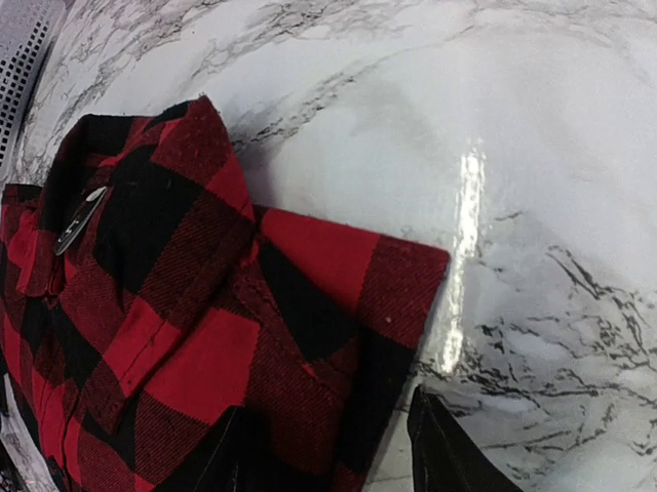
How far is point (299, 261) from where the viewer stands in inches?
4.21

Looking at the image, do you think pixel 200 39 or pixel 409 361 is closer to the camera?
pixel 409 361

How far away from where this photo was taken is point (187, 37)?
6.78 inches

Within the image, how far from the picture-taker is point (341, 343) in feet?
0.303

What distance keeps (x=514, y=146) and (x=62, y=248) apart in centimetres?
19.0

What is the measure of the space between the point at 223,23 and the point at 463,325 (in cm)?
18.1

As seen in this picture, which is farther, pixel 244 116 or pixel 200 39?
pixel 200 39

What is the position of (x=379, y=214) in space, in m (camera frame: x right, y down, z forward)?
(0.019, -0.009, 0.110)

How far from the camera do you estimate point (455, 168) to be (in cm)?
10.0

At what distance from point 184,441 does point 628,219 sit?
0.149m

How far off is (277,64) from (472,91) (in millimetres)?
81

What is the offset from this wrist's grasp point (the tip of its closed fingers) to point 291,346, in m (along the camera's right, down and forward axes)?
(-0.009, -0.023, 0.001)

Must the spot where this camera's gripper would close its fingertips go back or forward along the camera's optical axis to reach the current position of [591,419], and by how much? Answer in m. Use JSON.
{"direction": "back", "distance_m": 0.021}

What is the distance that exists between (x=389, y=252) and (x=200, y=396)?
0.234 feet

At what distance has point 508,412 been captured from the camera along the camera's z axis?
3.33 inches

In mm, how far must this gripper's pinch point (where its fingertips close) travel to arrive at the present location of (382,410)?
18

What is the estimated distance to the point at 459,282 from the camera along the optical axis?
97 mm

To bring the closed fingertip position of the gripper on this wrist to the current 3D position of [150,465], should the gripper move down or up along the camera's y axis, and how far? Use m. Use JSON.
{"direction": "down", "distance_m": 0.025}

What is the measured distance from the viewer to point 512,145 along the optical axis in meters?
0.092

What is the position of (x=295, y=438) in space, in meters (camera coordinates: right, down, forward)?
(-0.007, 0.055, 0.090)

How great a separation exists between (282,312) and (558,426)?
0.089 meters

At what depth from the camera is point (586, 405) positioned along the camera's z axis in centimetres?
7.4

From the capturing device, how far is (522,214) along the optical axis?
0.090 meters

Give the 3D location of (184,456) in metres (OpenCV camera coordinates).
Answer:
(-0.043, 0.068, 0.093)

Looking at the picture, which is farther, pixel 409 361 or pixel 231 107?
pixel 231 107
